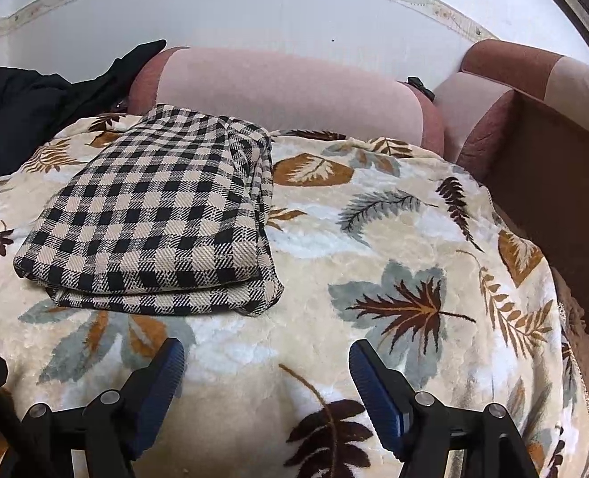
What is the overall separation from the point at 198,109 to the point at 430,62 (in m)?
0.80

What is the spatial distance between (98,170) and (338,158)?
0.42 meters

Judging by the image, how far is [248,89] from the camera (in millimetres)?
531

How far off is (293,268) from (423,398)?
0.19 meters

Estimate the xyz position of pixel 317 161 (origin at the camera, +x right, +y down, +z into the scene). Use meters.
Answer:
(0.043, -0.140, 0.480)

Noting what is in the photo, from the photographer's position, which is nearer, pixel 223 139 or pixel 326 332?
pixel 326 332

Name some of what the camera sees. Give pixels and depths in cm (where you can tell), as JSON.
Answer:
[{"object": "pink bolster", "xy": [294, 92], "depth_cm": 54.8}, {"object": "brown wooden side panel", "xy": [561, 176]}, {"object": "folded garment", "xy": [155, 221], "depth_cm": 19.0}]

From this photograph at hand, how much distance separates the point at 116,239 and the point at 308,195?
256mm

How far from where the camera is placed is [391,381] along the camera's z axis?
8.0cm

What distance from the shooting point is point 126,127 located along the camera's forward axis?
0.46m

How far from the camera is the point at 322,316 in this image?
0.22m

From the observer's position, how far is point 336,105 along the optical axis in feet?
1.87

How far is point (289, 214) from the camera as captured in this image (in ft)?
1.07

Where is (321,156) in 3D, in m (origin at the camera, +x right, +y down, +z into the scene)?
(0.053, -0.158, 0.507)

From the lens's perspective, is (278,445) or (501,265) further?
(501,265)

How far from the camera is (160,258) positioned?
6.55 inches

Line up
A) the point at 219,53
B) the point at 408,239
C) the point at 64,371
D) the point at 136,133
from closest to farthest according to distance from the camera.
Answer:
the point at 64,371
the point at 136,133
the point at 408,239
the point at 219,53

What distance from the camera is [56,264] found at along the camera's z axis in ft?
0.49
